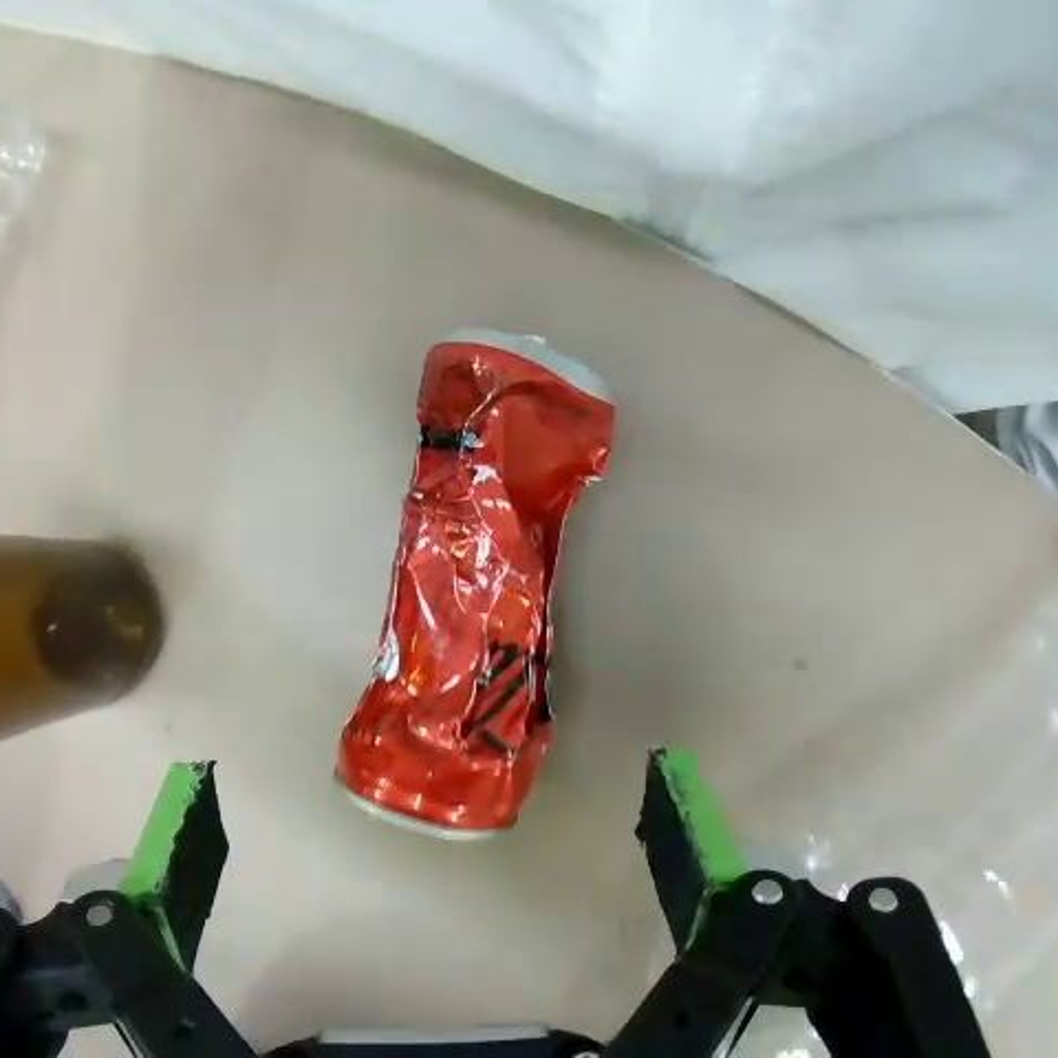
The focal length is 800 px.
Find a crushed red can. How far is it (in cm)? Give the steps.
Position in the image: (444, 743)
Endpoints: (424, 827), (535, 337)
Size in pixels = √((535 - 424)² + (827 - 337)²) = 502 px
Actual size ≈ 12.6 cm
Distance = focal length × actual size / size in pixels = 800 × 12.6 / 502 = 20.1 cm
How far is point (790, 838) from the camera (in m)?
0.221
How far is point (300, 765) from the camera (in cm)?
24.0
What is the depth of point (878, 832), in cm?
21.7
